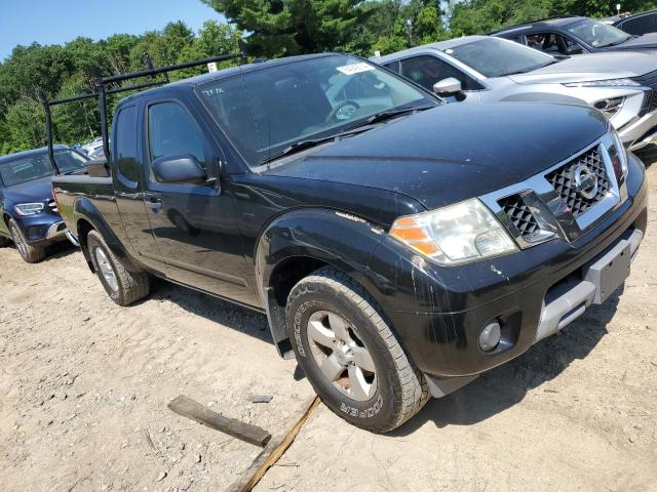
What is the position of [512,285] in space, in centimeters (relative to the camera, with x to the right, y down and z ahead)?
(71, 15, 225)

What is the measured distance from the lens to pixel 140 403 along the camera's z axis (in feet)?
12.4

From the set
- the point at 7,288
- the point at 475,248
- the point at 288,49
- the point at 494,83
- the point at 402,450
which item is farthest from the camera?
the point at 288,49

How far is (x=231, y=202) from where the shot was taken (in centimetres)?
316

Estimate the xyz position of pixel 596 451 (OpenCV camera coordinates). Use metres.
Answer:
(1.13, 0.87, 2.46)

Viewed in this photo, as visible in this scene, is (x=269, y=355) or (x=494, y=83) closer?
(x=269, y=355)

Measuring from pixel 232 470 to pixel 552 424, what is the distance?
1.55 meters

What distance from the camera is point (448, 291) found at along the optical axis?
2207mm

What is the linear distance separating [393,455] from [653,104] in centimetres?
498

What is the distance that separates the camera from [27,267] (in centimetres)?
877

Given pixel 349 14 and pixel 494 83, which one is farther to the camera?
pixel 349 14

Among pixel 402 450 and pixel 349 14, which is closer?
pixel 402 450

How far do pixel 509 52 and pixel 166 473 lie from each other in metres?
6.28

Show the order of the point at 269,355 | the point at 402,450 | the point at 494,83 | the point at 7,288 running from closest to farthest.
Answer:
the point at 402,450 < the point at 269,355 < the point at 494,83 < the point at 7,288

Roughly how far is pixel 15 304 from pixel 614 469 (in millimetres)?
6582

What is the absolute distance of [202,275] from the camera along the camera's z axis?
382cm

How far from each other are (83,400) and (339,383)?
207cm

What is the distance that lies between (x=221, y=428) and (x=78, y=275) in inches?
202

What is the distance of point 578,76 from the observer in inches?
241

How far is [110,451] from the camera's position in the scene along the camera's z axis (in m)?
3.32

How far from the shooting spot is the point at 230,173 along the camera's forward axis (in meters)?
3.15

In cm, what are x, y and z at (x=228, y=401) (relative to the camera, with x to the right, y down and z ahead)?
(-61, 95, 356)

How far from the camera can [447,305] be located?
2.22 metres
